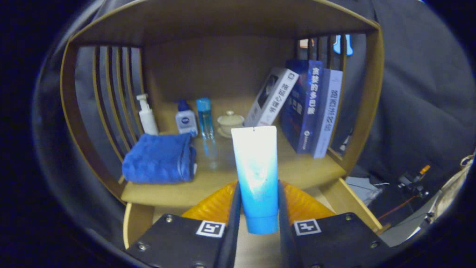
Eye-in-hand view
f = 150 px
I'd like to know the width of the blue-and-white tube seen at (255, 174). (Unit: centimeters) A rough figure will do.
Looks like 3 centimeters.
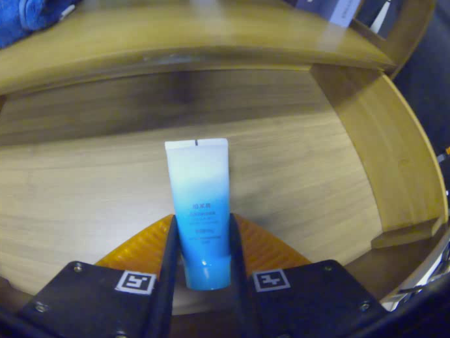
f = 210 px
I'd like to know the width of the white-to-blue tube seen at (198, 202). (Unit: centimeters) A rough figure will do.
Looks like 3 centimeters.
